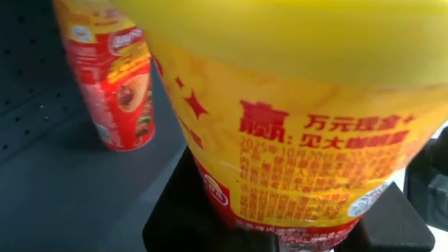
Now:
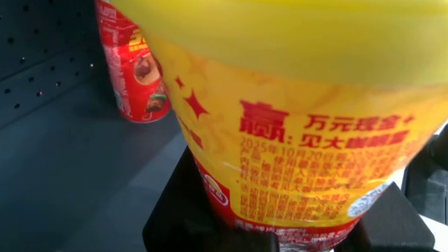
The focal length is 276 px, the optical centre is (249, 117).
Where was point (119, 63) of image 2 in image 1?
[103, 97]
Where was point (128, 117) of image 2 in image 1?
[116, 148]
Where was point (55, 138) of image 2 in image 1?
[45, 175]
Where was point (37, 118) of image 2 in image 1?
[26, 156]
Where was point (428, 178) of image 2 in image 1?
[429, 184]
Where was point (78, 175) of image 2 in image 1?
[69, 213]
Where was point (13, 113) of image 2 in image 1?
[2, 155]
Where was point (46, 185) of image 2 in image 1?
[36, 227]
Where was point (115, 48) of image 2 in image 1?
[97, 85]
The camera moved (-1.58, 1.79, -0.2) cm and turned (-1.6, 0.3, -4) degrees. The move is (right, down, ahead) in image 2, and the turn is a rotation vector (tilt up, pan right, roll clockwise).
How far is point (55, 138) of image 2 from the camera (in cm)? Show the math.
Same point in image 1: (45, 175)
Lens distortion: small
Corrected for the turn = (45, 175) rotated by (1.6, -0.3, 4) degrees = (40, 153)
Disparity in x = 40 − 55 = -15 px
Pixels from centre = 40 − 249 = -209 px
Depth = (focal length × move right − pixels from centre × move ahead) / disparity = (276 × (-1.58) − (-209) × (-0.2)) / (-15) = (-436.08 − 41.8) / (-15) = -477.88 / (-15) = 31.9 cm
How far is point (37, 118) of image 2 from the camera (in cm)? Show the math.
Same point in image 1: (26, 156)
Lens distortion: small
Corrected for the turn = (26, 156) rotated by (1.6, -0.3, 4) degrees = (22, 133)
Disparity in x = 22 − 37 = -15 px
Pixels from centre = 22 − 249 = -227 px
Depth = (focal length × move right − pixels from centre × move ahead) / disparity = (276 × (-1.58) − (-227) × (-0.2)) / (-15) = (-436.08 − 45.4) / (-15) = -481.48 / (-15) = 32.1 cm
